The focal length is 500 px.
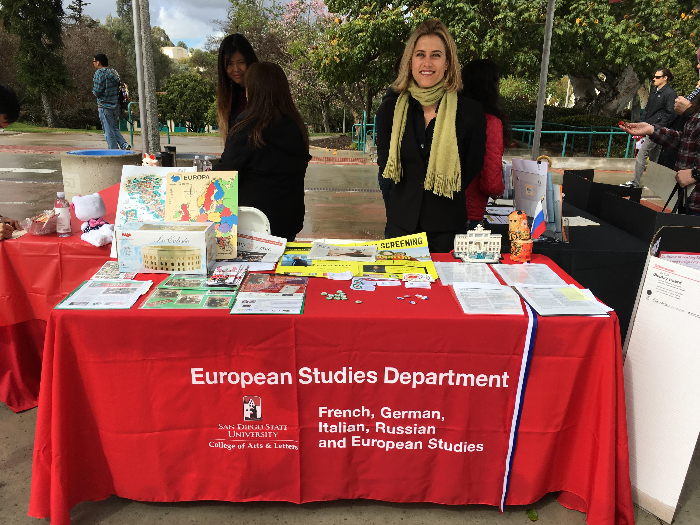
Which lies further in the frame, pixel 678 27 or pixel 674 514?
pixel 678 27

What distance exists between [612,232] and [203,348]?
2.69 metres

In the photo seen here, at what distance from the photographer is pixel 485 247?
7.84 ft

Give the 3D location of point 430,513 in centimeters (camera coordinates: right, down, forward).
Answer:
(32, 101, 202)

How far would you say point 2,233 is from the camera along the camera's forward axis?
95.0 inches

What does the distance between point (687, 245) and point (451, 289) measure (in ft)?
3.16

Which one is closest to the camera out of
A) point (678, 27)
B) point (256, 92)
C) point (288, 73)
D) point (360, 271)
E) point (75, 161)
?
point (360, 271)

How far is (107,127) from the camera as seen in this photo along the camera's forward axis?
8.33 meters

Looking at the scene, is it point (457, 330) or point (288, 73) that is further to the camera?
point (288, 73)

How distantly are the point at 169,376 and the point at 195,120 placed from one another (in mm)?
32573

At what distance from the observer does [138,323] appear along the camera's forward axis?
176 centimetres

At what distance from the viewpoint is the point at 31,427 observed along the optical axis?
2.53 metres

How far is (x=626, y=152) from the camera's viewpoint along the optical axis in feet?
37.9

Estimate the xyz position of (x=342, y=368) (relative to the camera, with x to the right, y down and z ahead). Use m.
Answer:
(-0.03, 0.39, 1.82)

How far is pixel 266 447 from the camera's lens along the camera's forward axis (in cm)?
190

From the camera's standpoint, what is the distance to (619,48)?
35.1ft

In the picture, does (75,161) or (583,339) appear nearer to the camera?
(583,339)

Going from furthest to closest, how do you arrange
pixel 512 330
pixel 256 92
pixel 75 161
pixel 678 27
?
pixel 678 27 > pixel 75 161 > pixel 256 92 > pixel 512 330

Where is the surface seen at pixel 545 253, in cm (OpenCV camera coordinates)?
(108, -5, 275)

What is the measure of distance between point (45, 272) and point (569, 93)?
4521cm

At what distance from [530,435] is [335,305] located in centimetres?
89

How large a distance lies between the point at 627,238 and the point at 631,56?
32.5 ft

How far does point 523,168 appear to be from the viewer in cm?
287
